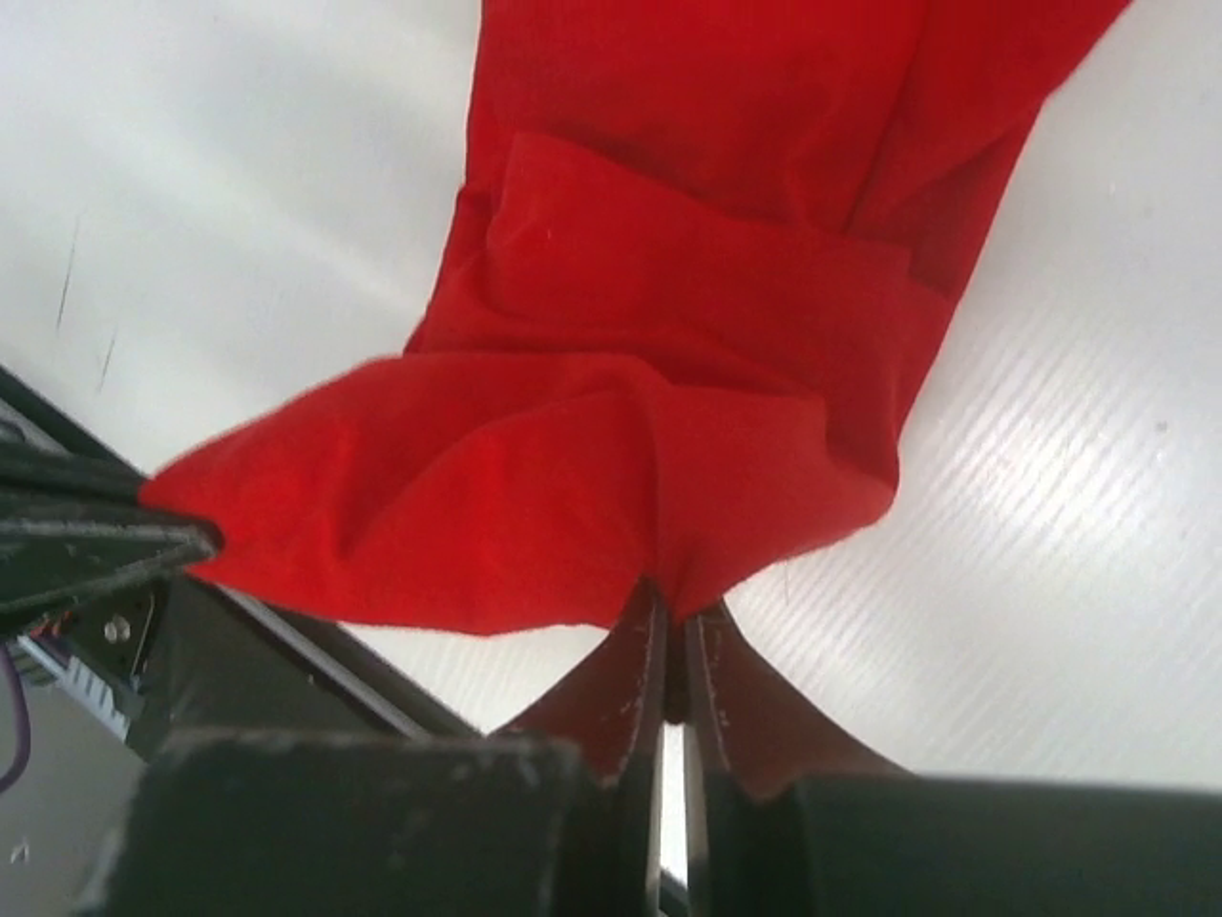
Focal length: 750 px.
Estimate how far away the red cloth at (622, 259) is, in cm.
28.5
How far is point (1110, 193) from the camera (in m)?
0.248
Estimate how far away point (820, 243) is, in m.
0.259
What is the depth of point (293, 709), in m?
0.361
